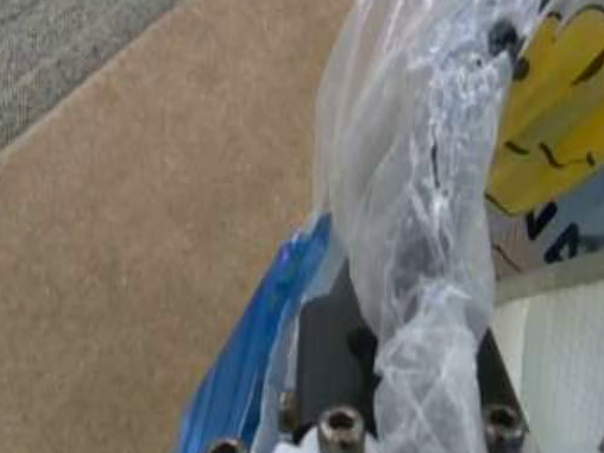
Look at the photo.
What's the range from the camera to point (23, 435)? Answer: Approximately 414 mm
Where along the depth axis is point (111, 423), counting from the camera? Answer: Approximately 433 mm
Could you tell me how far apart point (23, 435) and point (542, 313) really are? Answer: Approximately 367 mm
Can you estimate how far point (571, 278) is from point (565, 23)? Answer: Approximately 80 mm
